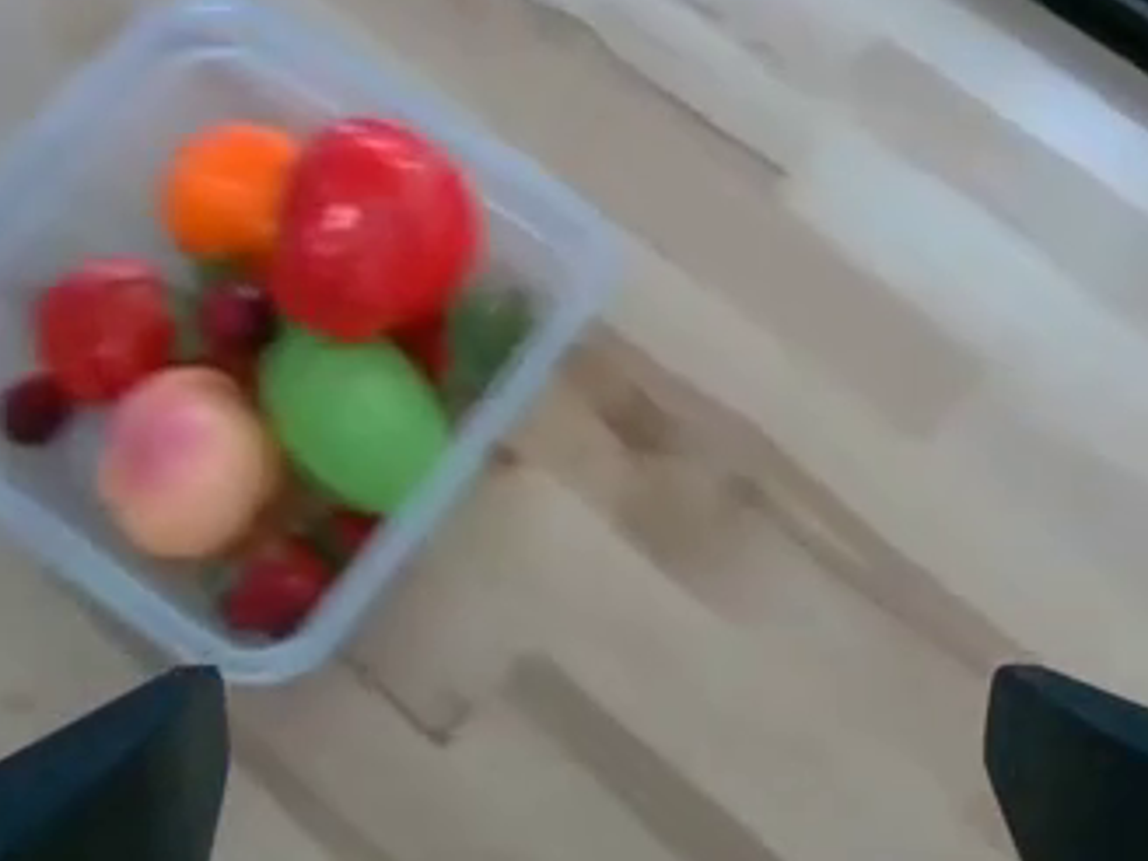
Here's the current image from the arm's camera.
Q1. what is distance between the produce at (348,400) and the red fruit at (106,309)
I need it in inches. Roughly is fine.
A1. Approx. 3 inches

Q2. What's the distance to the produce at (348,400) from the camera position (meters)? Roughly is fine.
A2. Approx. 0.33 meters

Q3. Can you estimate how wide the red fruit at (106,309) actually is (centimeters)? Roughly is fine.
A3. Approx. 4 centimeters

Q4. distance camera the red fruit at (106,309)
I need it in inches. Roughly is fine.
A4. Approx. 14 inches

